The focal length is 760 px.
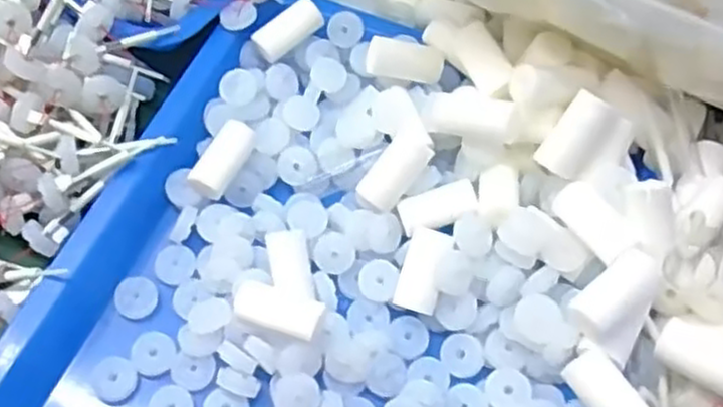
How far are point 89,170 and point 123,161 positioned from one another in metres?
0.02

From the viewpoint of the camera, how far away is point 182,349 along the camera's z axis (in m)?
0.36

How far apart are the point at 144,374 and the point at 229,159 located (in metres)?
0.12

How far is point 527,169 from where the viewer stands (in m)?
0.40

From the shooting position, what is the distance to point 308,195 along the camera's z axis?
407 millimetres

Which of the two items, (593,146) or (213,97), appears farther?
(213,97)

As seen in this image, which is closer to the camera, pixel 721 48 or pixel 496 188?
pixel 721 48

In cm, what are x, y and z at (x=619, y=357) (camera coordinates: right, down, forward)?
(11.0, 6.6, 33.7)

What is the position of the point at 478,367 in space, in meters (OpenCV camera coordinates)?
(0.055, 0.078, 0.368)

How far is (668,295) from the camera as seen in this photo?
359mm

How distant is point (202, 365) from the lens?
36.0cm

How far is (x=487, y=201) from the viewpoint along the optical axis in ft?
1.25

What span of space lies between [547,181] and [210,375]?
0.636ft

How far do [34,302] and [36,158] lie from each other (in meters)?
0.08

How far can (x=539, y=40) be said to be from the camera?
0.39 meters

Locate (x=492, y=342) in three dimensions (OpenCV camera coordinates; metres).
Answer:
(0.062, 0.066, 0.371)

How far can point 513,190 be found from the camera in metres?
0.39

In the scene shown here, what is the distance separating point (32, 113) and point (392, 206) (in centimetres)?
19.0

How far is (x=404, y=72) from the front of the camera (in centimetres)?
42.4

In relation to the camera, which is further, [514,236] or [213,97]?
[213,97]

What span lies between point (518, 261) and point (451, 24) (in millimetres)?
135
